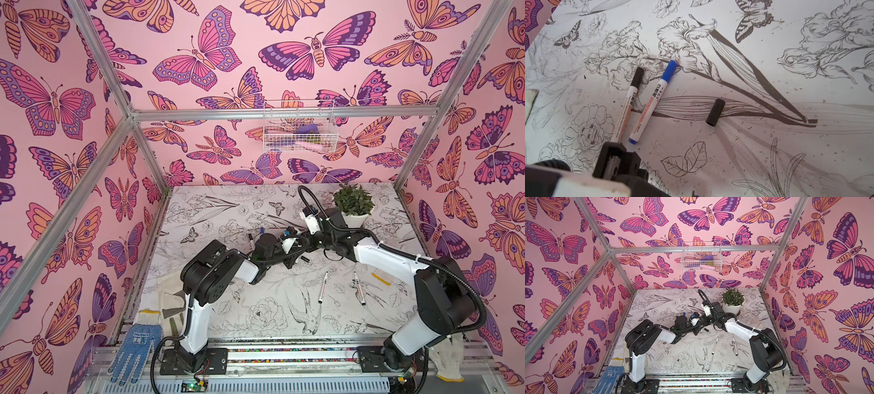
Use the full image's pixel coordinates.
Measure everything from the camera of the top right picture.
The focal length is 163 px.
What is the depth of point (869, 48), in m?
0.19
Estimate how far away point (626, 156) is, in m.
0.14
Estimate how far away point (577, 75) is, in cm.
34.5
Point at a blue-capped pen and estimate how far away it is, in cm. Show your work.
Position in the image: (650, 106)
Endpoints: (631, 143), (674, 61)
Apparent span = √((674 − 631)² + (143 − 61)²) = 93 px
Physical span ≈ 13.6 cm
Depth = focal length × physical span / apparent span = 163 × 13.6 / 93 = 23.8 cm
